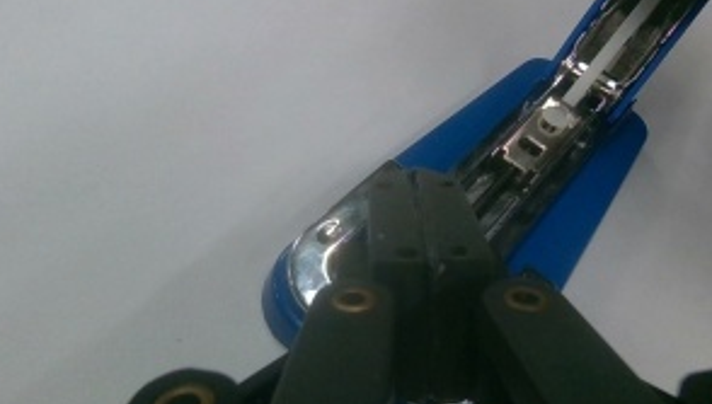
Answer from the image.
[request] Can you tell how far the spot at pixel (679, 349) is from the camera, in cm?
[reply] 14cm
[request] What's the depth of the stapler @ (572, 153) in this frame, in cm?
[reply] 13cm
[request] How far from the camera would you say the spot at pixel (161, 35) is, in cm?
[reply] 17cm
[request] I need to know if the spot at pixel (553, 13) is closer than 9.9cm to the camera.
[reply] no
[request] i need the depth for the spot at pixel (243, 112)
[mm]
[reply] 161mm
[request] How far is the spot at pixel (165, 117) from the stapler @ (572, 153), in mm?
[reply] 114mm
